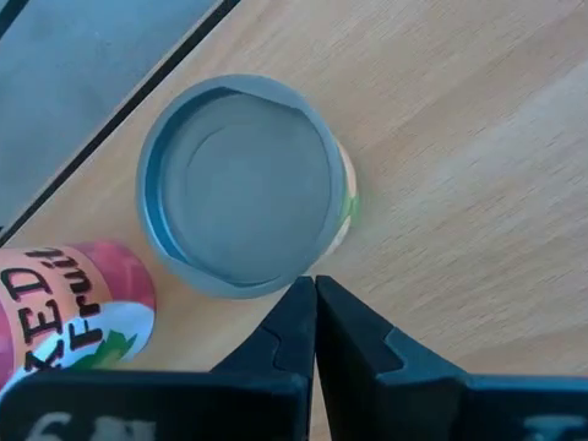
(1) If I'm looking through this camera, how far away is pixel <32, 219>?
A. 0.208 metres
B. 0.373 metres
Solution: A. 0.208 metres
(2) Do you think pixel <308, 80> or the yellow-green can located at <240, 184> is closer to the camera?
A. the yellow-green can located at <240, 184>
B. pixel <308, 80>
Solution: A. the yellow-green can located at <240, 184>
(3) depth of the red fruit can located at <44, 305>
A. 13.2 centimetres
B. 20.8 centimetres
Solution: A. 13.2 centimetres
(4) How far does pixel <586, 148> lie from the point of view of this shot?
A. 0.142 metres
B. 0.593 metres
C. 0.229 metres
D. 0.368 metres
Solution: A. 0.142 metres
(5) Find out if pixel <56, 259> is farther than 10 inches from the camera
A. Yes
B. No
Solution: B. No
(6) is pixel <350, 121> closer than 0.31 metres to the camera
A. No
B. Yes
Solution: B. Yes
